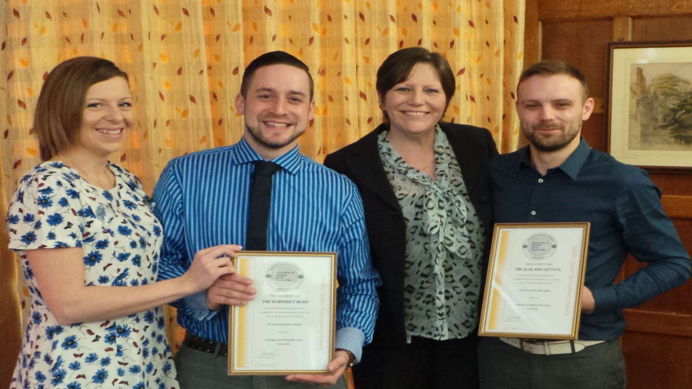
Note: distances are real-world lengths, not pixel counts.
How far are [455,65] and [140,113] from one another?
5.45ft

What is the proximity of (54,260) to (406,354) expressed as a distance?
1.21 meters

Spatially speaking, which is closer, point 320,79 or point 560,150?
point 560,150

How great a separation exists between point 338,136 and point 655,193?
1.70m

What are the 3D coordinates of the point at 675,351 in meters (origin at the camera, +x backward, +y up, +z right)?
(-3.23, -0.81, 1.71)

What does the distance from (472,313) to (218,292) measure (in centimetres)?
92

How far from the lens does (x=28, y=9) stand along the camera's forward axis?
3252 mm

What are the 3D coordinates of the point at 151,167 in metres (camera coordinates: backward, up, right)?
(-3.32, 0.14, -1.03)

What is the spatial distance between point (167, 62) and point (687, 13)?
102 inches

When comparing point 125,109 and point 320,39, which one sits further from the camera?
point 320,39

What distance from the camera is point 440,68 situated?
2.27 metres

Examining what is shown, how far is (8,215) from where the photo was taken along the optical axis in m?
1.64

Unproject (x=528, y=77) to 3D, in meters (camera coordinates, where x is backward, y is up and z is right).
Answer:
(-2.13, 0.40, 0.62)

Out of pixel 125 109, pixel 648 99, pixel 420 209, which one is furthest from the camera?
pixel 648 99

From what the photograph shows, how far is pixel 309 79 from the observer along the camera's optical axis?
2.05m

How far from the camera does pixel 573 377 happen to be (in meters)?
1.98

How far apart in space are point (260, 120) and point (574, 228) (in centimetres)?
102

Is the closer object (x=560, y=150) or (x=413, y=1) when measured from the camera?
(x=560, y=150)

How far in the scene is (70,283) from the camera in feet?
5.27

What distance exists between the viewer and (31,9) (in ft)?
10.7

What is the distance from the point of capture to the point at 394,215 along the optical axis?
2.17 m

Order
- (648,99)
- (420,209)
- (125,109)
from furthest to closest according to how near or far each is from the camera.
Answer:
1. (648,99)
2. (420,209)
3. (125,109)

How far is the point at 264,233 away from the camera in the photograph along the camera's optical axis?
75.1 inches
